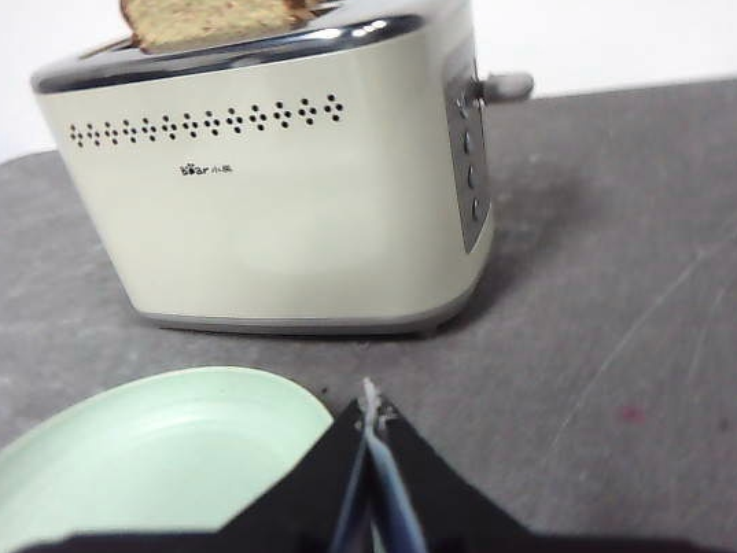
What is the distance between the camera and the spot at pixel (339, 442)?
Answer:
Roughly 10.5 centimetres.
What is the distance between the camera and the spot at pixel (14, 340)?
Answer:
Roughly 47.0 centimetres.
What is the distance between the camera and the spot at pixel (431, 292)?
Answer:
Roughly 35.0 centimetres.
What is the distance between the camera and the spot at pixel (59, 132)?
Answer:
Roughly 35.5 centimetres.
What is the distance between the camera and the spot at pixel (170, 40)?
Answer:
Roughly 34.2 centimetres.
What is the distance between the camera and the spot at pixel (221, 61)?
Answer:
Roughly 29.9 centimetres.
